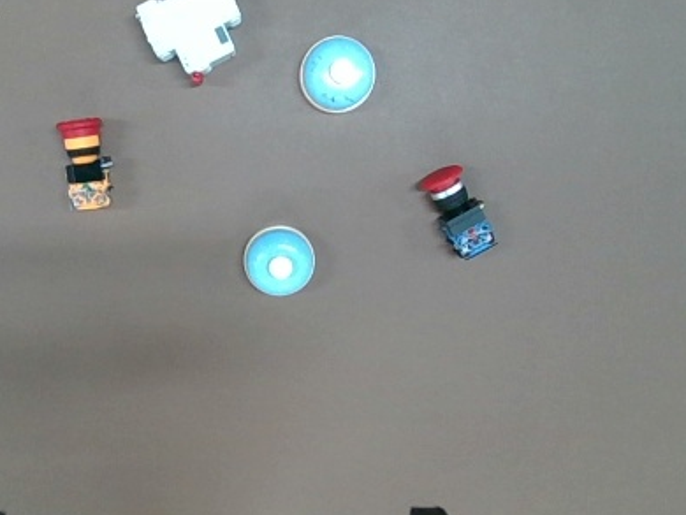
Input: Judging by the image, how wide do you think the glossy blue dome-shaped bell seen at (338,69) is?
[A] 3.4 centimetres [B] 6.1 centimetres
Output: B
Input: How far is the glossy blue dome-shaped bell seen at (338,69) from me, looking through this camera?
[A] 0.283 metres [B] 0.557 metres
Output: B
